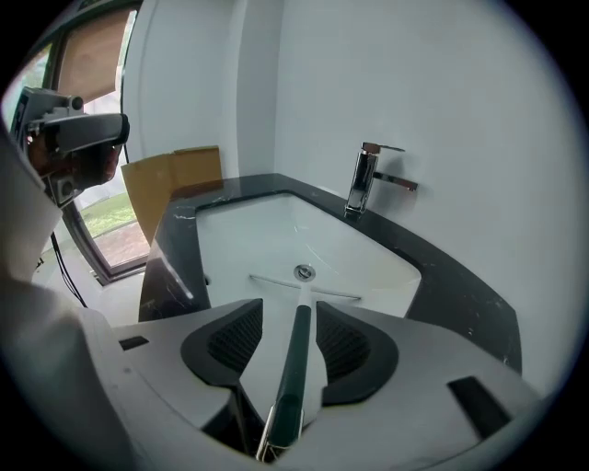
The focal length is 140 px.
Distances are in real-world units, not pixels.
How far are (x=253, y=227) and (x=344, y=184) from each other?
298mm

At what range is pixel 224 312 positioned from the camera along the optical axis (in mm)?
63

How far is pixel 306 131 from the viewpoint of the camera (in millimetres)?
426

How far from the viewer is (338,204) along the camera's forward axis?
14.37 inches

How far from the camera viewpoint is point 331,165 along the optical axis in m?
0.405

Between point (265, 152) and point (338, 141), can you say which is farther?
point (265, 152)

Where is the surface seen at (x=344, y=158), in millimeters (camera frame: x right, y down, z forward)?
(143, -224, 363)

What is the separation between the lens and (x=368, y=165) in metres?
0.265

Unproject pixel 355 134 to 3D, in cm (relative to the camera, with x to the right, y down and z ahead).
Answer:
(16.0, -26.9, 30.7)

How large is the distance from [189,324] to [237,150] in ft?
2.201

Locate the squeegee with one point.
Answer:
(296, 355)

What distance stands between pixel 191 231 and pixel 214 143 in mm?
801

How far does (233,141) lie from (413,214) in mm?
722

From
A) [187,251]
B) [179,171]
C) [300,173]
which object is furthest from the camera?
[179,171]

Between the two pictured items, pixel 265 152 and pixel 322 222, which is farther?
pixel 265 152

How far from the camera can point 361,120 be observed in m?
0.277

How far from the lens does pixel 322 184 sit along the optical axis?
46.2cm

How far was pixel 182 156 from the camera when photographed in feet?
2.047
